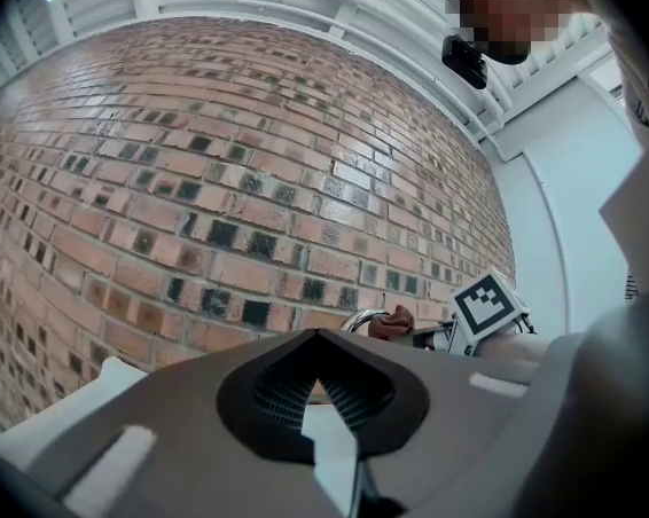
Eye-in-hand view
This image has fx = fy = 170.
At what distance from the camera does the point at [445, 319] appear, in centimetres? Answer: The camera is 48.7 centimetres from the point at [445, 319].
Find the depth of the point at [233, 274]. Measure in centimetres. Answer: The depth is 28.5 centimetres.
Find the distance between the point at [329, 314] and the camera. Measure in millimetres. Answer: Roughly 344 millimetres.
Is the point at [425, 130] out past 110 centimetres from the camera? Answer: No
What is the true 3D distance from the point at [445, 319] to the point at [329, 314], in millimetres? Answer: Somewhere around 412 millimetres.
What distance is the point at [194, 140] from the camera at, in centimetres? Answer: The camera is 28.1 centimetres from the point at [194, 140].
